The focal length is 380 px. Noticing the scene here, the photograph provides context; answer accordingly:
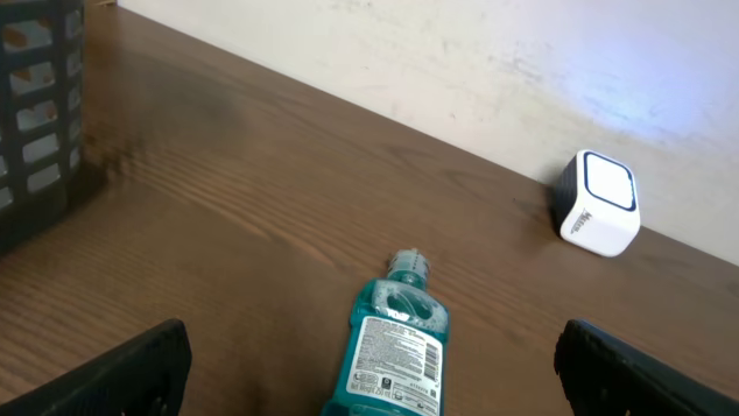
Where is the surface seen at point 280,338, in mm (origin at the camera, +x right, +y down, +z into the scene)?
(-61, 89, 259)

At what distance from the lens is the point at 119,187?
1.031ft

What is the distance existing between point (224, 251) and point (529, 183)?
1.540ft

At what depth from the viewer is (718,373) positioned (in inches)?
14.97

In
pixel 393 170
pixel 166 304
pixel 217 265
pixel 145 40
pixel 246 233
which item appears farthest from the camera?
pixel 145 40

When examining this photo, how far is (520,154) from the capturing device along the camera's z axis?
1.938 ft

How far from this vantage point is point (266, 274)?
0.296m

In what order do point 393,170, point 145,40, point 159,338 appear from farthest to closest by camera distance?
1. point 145,40
2. point 393,170
3. point 159,338

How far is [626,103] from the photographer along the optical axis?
0.516m

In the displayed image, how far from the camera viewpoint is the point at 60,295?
0.232m

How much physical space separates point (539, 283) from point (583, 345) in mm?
348

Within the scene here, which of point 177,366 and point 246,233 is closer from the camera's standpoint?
point 177,366

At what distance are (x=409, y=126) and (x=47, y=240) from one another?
47.8 cm

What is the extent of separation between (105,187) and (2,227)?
3.46 inches

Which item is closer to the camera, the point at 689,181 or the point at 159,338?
the point at 159,338

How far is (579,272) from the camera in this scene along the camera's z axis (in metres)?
0.442

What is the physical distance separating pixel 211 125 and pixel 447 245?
0.966 feet

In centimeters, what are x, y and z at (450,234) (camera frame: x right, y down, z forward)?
(8.9, 2.9, 41.6)

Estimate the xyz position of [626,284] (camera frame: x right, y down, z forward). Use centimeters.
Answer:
(31.1, 9.3, 45.2)

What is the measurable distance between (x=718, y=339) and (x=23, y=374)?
626 mm

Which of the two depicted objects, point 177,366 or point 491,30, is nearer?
point 177,366

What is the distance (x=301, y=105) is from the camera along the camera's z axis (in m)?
0.542

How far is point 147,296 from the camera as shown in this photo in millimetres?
251
